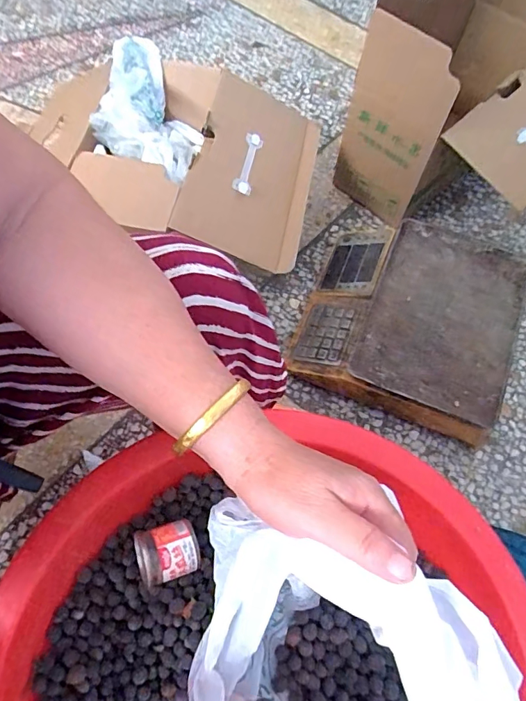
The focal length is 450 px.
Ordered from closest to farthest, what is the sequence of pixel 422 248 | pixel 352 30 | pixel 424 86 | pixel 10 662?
pixel 10 662 → pixel 424 86 → pixel 422 248 → pixel 352 30

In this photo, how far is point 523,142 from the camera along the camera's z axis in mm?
777

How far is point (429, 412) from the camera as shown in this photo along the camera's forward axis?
2.304ft

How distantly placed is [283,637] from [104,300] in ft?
1.19

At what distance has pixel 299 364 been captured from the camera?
2.529ft

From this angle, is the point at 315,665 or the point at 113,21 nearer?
the point at 315,665

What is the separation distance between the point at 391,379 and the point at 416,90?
0.46 m

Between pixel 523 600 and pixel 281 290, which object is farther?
pixel 281 290

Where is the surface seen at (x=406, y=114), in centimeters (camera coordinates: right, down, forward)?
(23.8, -38.7, 78.1)

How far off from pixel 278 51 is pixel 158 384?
1263mm

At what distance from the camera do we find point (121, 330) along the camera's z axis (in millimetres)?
261

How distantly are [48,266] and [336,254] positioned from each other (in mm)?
720

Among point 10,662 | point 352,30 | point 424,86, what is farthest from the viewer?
point 352,30

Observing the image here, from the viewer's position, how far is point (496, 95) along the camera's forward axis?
81.1cm

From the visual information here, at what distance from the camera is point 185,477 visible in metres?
0.48

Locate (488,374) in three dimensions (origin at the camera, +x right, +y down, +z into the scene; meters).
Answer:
(0.351, 0.043, 0.706)

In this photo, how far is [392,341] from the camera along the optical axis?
735mm

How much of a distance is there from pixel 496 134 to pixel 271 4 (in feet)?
3.10

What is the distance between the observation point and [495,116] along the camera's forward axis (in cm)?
77.6

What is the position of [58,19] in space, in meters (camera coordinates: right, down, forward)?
(-0.573, -0.912, 1.299)

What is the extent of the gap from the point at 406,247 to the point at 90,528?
2.258ft

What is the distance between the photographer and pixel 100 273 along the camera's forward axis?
267 mm

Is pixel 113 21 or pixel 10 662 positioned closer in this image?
pixel 10 662
